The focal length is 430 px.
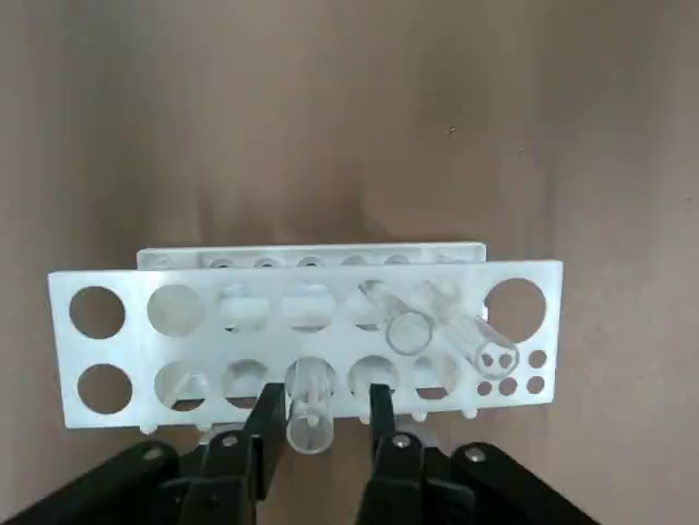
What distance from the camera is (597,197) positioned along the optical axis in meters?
0.28

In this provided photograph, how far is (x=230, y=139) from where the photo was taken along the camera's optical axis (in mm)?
255

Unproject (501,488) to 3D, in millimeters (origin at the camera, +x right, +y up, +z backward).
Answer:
(32, -47, -89)

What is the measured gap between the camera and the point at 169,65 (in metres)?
0.25

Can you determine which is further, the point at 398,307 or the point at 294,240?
the point at 294,240

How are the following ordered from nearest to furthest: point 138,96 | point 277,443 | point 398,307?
point 277,443 < point 398,307 < point 138,96

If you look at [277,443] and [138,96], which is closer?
[277,443]

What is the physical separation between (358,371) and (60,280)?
0.13m

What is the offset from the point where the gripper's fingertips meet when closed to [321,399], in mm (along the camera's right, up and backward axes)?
(-3, 1, -4)

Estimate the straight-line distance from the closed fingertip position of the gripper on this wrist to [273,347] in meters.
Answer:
0.04

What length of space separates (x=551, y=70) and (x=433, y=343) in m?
0.20

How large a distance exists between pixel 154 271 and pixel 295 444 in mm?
89

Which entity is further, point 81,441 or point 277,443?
point 81,441

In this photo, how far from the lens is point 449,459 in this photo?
107 mm

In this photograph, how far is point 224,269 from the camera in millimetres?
174

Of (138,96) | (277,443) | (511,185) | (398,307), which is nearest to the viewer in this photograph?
(277,443)

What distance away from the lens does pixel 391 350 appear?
7.24 inches

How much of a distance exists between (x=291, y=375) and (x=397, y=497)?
0.353 ft

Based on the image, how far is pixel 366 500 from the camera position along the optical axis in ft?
0.26

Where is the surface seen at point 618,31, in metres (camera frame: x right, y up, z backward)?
(0.167, 0.149, -0.263)

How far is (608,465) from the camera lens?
313 mm

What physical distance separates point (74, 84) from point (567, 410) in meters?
0.38

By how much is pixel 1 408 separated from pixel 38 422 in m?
0.02

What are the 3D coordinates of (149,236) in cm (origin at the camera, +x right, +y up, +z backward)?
(-12.5, 1.9, -26.0)

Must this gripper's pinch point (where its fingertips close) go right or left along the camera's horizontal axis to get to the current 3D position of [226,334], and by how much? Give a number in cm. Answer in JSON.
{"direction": "left", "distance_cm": 4.4}

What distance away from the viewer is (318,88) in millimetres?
255

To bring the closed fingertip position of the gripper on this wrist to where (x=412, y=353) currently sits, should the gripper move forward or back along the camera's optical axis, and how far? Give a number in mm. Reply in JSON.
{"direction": "forward", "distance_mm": 28}
